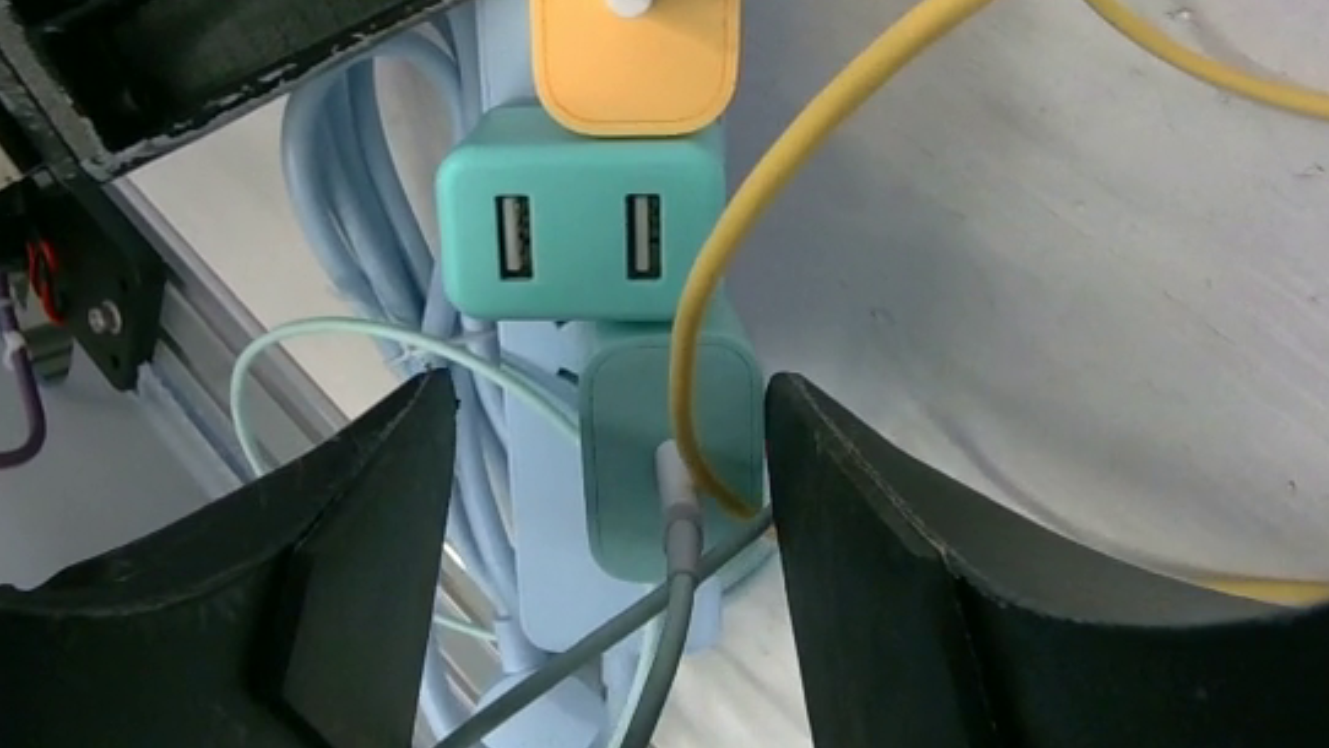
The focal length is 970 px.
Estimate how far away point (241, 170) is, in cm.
31.2
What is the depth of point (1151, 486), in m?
0.165
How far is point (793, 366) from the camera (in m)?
0.203
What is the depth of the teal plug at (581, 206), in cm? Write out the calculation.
Physical span ≈ 2.5 cm
Endpoints: (581, 136), (581, 317)
Span in pixels = 317 − 136 = 181 px
Depth = focal length × physical span / span in pixels = 970 × 2.5 / 181 = 13.4 cm
